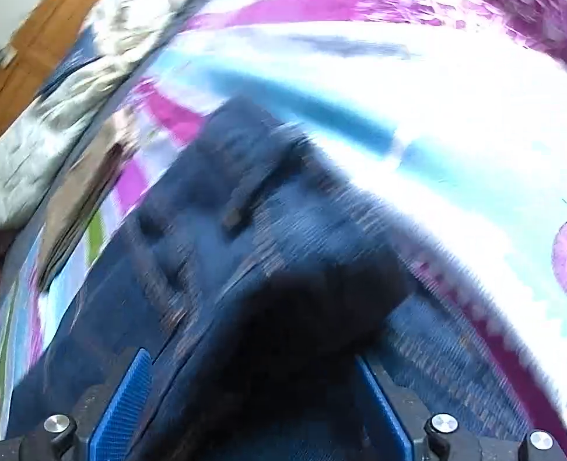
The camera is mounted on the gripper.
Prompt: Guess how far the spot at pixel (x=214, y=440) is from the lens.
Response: The spot at pixel (x=214, y=440) sits about 12.9 centimeters away.

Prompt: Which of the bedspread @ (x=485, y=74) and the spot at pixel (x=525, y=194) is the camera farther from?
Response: Farther: the bedspread @ (x=485, y=74)

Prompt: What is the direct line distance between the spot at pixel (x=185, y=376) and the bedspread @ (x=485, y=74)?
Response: Roughly 19.6 centimeters in a straight line.

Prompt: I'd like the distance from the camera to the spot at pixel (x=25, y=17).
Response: About 112.6 centimeters.

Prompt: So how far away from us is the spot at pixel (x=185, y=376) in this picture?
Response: 11.0 centimeters or so.

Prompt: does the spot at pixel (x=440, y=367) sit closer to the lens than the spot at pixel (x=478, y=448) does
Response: no

